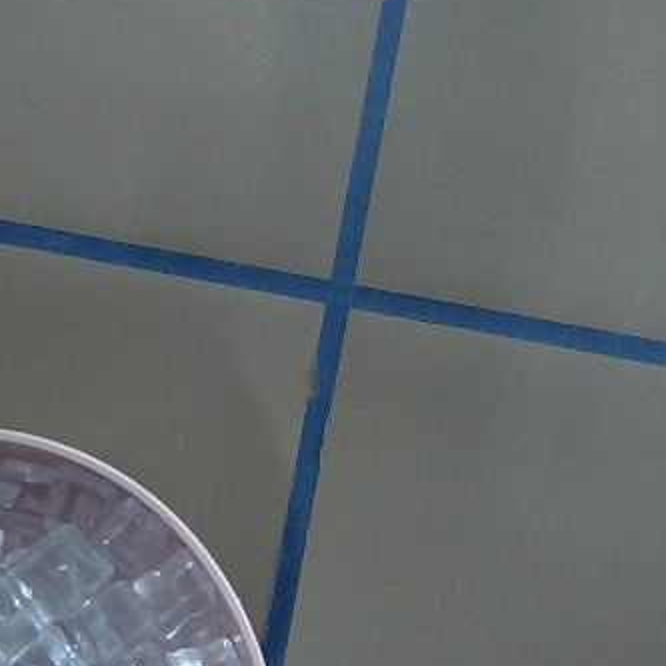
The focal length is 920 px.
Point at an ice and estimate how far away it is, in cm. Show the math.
Location: (61, 569)
Edge pixels: (28, 598), (88, 542)
Size in pixels = √((88 − 28)² + (598 − 542)²) = 82 px
Real size ≈ 2.9 cm
Depth = focal length × real size ÷ size in pixels = 920 × 2.9 ÷ 82 = 32.5 cm
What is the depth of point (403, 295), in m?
0.385
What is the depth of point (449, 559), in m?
0.376
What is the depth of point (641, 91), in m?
0.388
